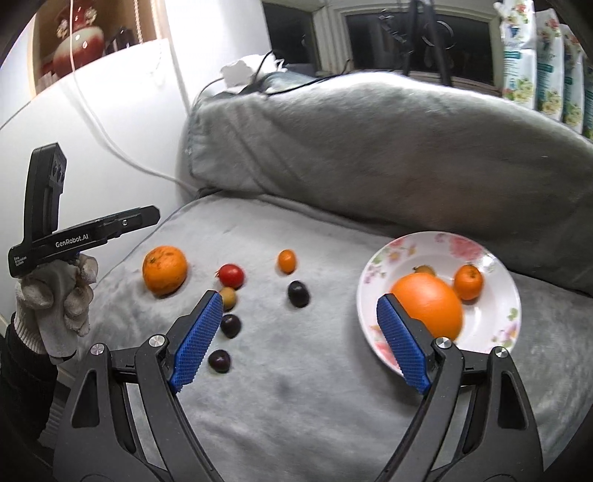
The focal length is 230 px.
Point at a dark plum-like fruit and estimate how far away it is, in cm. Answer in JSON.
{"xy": [299, 297], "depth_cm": 23.2}
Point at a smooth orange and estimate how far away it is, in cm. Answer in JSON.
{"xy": [165, 265], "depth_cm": 26.5}
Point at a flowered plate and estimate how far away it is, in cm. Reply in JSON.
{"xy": [451, 255], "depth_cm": 22.4}
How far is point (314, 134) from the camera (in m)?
0.26
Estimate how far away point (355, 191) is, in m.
0.28
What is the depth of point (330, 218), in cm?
34.4
